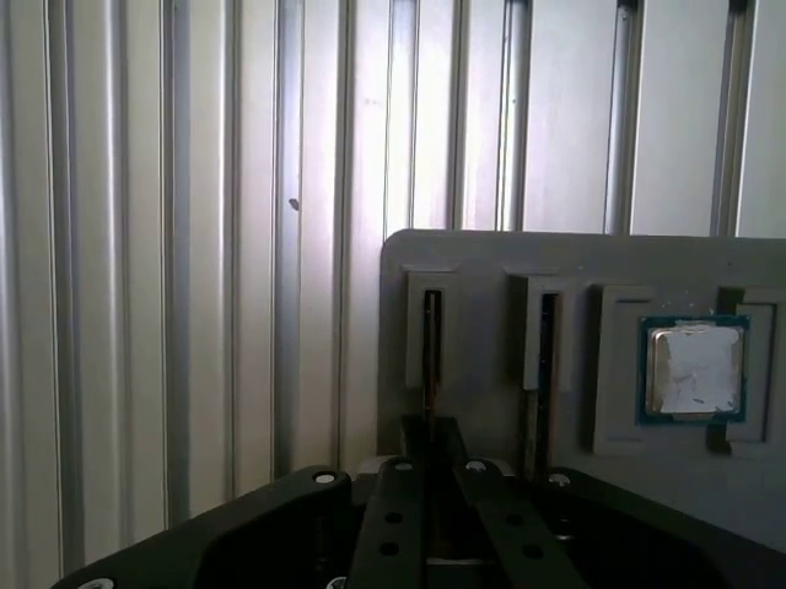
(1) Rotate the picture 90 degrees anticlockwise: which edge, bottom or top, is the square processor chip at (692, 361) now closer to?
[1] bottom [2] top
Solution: 2
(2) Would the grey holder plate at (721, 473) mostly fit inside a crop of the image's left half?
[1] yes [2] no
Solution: 2
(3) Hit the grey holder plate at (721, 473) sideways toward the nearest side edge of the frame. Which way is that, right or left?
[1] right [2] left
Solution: 1
